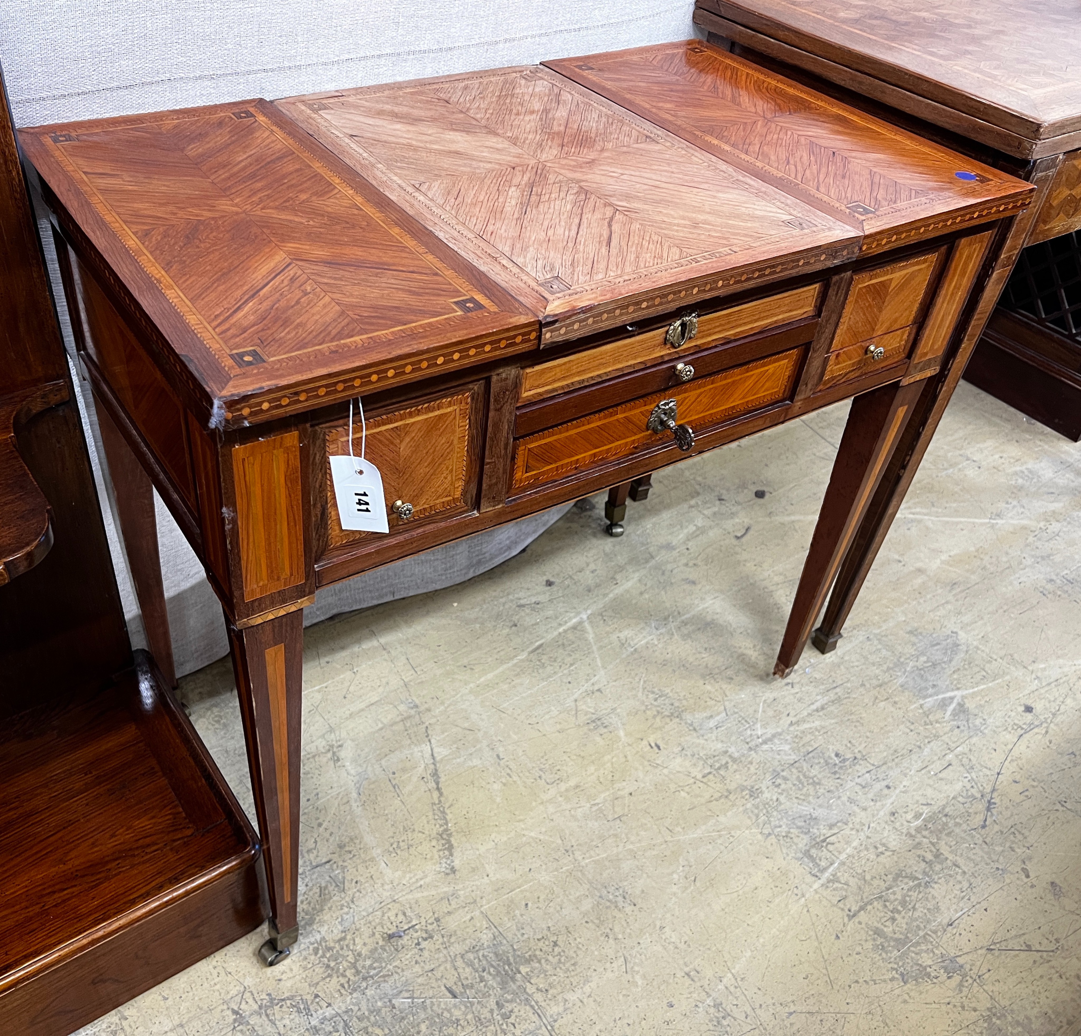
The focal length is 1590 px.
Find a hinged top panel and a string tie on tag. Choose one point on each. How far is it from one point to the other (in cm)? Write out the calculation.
Hinged top panel: pixel (572, 197), depth ≈ 146.1 cm
String tie on tag: pixel (361, 432), depth ≈ 129.4 cm
Gap across the image ≈ 28.5 cm
Depth gap = 146.1 - 129.4 = 16.7 cm
Straight-line distance = √(gap across the image² + depth gap²) = √(28.5² + 16.7²) = 33.0 cm
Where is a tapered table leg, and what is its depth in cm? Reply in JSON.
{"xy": [925, 423], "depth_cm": 181.8}
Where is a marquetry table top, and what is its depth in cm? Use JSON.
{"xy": [475, 215], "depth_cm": 142.2}
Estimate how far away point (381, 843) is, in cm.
180.2
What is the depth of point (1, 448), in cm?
145.1
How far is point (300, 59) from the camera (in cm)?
160.7
